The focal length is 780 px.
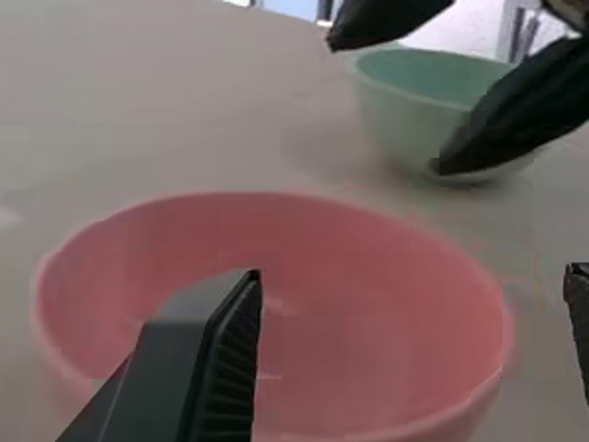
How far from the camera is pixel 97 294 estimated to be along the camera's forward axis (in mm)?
260

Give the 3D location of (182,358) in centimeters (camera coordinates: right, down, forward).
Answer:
(-1.1, 1.3, 7.5)

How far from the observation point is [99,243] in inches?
10.42

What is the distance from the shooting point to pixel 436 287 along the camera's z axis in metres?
0.26

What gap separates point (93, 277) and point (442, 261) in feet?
0.38

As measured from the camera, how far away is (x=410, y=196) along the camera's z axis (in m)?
0.45

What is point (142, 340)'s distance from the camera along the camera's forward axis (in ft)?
0.26

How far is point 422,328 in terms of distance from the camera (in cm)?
26.5

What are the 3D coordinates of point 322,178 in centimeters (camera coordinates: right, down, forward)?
(1.7, -2.5, 45.8)

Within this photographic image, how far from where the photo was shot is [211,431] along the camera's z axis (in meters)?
0.07

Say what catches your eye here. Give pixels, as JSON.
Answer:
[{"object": "green bowl", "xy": [436, 101]}]

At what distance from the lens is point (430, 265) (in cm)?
26.5

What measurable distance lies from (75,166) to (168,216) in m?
0.18
